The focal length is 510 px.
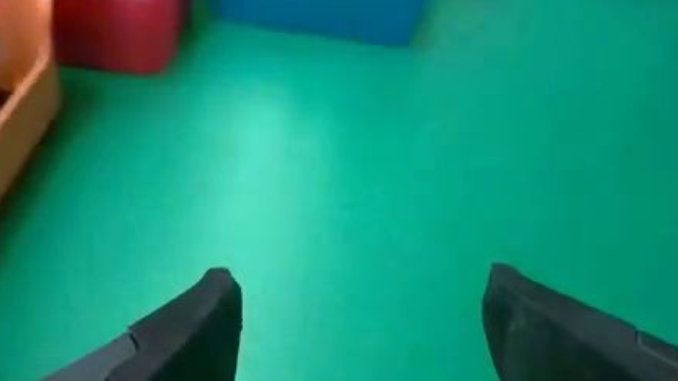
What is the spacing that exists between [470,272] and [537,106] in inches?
7.09

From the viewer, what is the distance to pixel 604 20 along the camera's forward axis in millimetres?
515

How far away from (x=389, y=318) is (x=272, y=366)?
6.8cm

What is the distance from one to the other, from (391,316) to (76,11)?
28.0cm

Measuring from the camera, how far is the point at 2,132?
0.26m

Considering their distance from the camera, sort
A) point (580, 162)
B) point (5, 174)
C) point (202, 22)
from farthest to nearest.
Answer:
point (202, 22), point (580, 162), point (5, 174)

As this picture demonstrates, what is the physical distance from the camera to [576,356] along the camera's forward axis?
0.244 feet

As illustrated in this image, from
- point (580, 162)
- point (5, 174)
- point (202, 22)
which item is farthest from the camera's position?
point (202, 22)

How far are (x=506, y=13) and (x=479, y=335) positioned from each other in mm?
347

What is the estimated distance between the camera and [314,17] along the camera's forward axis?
1.380ft

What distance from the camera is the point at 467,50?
44.8cm

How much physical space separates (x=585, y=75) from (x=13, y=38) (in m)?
0.44

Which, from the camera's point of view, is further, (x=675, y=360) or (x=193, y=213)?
(x=193, y=213)

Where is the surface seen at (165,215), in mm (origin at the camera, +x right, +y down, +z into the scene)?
(-103, 15, 293)

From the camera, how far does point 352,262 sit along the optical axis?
0.29 m

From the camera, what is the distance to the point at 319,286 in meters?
0.28

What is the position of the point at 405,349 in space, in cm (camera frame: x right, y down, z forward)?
(3.4, 8.3, 26.1)

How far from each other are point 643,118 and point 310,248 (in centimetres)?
30.6

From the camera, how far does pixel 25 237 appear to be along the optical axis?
0.887ft

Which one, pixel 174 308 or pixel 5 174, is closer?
pixel 174 308

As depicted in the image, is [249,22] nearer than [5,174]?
No

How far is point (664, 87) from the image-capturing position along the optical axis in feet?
1.49

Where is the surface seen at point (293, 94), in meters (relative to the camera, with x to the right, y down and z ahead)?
(-0.035, -0.072, 0.380)
